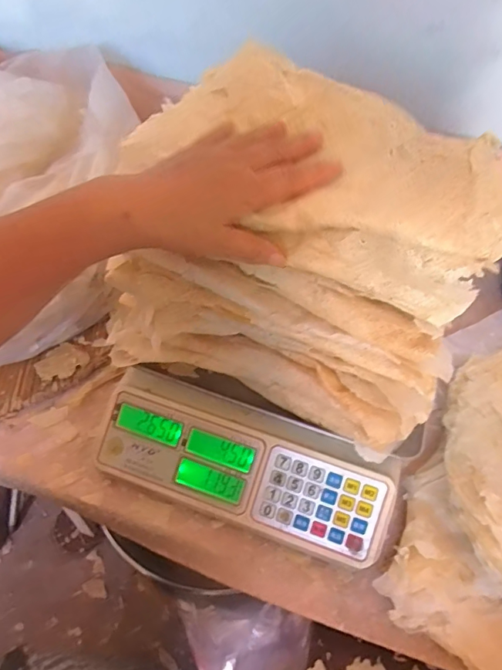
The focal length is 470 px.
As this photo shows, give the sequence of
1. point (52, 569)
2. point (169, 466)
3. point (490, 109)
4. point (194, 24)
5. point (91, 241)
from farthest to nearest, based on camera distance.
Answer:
point (52, 569) > point (194, 24) > point (490, 109) > point (169, 466) > point (91, 241)

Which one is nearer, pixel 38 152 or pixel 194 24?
pixel 38 152

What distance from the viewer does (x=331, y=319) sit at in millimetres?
391

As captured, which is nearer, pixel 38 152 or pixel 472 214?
pixel 472 214

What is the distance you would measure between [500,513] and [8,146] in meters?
0.71

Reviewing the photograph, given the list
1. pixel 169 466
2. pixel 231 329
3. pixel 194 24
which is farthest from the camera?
pixel 194 24

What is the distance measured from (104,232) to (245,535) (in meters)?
0.35

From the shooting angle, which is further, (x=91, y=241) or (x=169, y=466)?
(x=169, y=466)

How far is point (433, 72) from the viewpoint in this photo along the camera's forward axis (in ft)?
2.33

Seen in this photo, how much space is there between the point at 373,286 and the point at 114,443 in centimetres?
32.1

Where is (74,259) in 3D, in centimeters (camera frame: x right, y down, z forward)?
(-11.0, -4.6, 29.5)

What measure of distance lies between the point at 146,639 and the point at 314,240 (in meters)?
1.12

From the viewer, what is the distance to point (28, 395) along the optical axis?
0.57m

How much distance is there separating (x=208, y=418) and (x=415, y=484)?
0.801ft

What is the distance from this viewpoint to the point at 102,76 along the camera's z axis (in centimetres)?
69.9

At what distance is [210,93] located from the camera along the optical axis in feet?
1.33

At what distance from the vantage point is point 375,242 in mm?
331

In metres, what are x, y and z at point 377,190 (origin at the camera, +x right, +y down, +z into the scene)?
(0.084, -0.095, 0.320)

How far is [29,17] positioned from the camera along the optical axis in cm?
90.0

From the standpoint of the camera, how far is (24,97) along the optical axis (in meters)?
0.66

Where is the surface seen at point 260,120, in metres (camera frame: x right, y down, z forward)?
(0.007, -0.175, 0.398)

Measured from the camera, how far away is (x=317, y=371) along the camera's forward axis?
1.408ft

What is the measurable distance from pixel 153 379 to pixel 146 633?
885 mm
